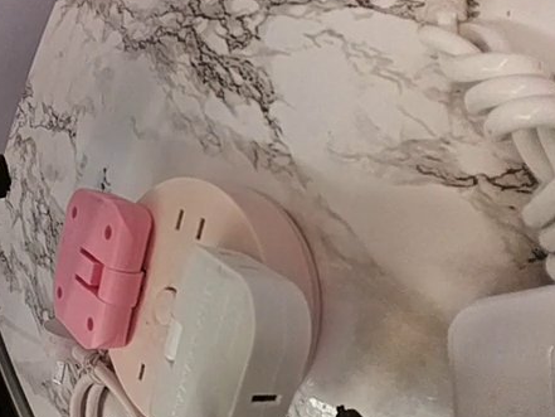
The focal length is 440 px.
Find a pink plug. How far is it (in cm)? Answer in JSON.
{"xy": [107, 228], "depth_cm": 17.3}
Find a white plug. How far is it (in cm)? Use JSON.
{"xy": [230, 373], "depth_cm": 9.7}
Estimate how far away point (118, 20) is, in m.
0.290
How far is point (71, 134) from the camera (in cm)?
31.9
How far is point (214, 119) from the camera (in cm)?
20.1
